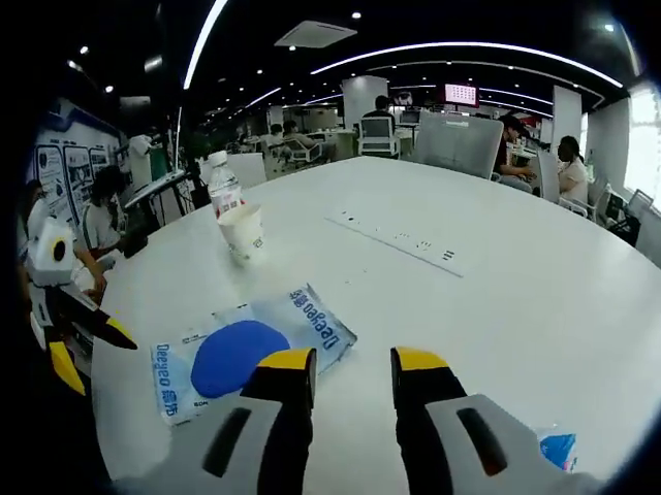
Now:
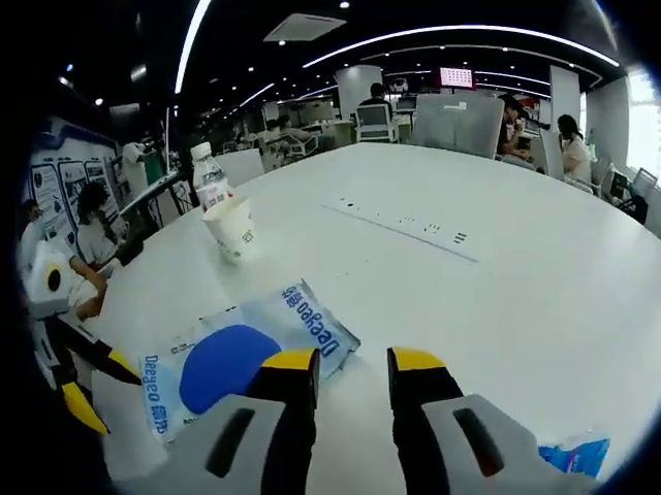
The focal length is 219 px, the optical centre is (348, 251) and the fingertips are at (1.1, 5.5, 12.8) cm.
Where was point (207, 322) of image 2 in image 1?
[219, 317]
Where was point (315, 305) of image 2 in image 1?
[319, 306]
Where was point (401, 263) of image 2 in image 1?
[394, 275]
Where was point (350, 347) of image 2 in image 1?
[348, 342]
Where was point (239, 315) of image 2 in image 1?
[249, 311]
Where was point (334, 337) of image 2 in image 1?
[334, 333]
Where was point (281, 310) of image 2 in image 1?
[289, 310]
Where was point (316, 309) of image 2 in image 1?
[320, 310]
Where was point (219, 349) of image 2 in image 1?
[231, 340]
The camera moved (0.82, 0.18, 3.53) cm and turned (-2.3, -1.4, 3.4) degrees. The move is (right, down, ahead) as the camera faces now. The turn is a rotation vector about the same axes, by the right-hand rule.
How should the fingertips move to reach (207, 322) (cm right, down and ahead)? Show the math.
Match in image 1: (219, 317)
Lens distortion: too large to triangulate
Depth ≈ 19.3 cm
Right of the camera ≈ -15.5 cm
Down from the camera ≈ 7.7 cm
From the fingertips = (right, down, depth) - fingertips = (-15.5, 7.7, 19.3) - (1.1, 5.5, 12.8) = (-16.6, 2.2, 6.5) cm
Between the fingers? no
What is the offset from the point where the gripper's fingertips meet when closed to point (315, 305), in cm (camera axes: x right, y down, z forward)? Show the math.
Match in image 1: (319, 306)
Lens distortion: small
Without the rotation = (319, 306) rotated by (2.3, 1.4, -3.4) degrees = (328, 298)
Disparity in x = 328 - 315 = 13 px
Pixels from centre = 328 - 348 = -20 px
Depth = (focal length * move right - pixels from centre * move ahead) / disparity = (219 * 0.82 - (-20) * 3.53) / 13 = (179.58 - (-70.6)) / 13 = 250.18 / 13 = 19.2 cm
Right of the camera ≈ -3.0 cm
Down from the camera ≈ 4.9 cm
From the fingertips = (right, down, depth) - fingertips = (-3.0, 4.9, 19.2) - (1.1, 5.5, 12.8) = (-4.1, -0.6, 6.4) cm
Between the fingers? no
